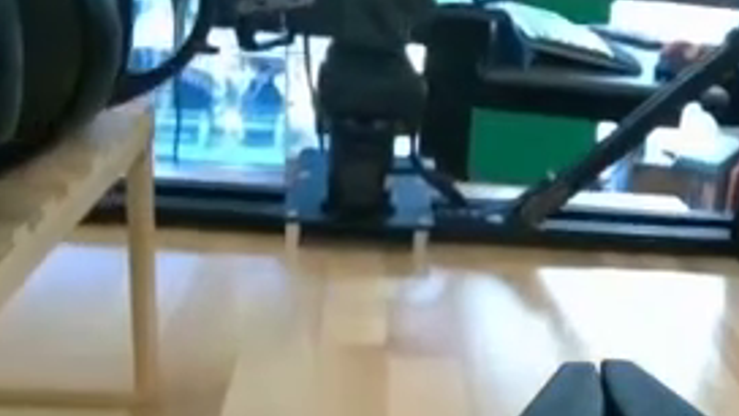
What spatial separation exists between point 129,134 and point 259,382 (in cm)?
19.2

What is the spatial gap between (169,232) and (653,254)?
430mm

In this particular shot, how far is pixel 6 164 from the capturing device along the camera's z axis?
0.305 meters

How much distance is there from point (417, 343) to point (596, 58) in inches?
31.69

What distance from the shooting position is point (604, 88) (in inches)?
47.88

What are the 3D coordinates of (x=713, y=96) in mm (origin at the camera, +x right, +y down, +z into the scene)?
(314, -103, 771)

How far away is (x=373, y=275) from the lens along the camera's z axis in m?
0.715

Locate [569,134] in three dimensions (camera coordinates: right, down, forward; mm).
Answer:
(298, -109, 1282)

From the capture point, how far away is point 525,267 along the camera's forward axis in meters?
0.747

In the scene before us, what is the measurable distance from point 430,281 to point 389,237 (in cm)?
7.4

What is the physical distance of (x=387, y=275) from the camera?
717 millimetres

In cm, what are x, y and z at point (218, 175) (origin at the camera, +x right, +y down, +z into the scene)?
(-13.5, -2.9, 85.0)

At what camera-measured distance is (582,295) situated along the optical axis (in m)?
0.702

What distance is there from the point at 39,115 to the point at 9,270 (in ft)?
0.177

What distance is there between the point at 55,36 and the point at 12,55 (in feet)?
0.072

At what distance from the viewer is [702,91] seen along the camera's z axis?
2.433 ft

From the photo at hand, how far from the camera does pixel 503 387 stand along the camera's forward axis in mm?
551

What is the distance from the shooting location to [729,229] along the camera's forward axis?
31.63 inches

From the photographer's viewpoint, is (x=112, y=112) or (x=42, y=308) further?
(x=42, y=308)
